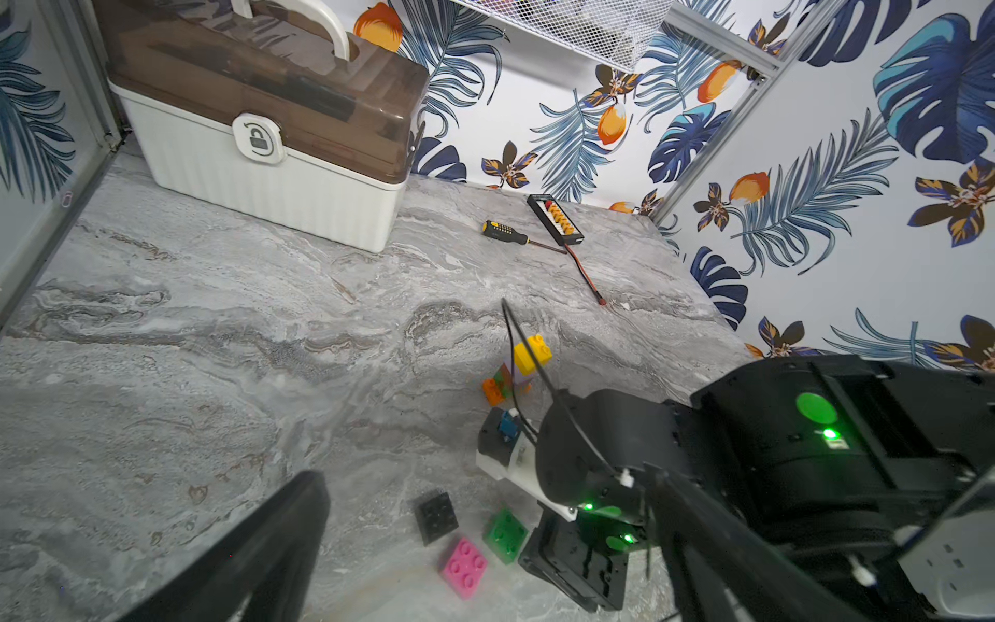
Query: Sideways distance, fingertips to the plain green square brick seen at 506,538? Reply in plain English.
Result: Roughly 17 mm to the right.
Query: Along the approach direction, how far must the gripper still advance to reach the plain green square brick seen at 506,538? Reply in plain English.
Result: About 146 mm along the axis.
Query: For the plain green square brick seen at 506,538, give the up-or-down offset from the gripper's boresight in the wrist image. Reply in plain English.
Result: Shift 276 mm down to line up.
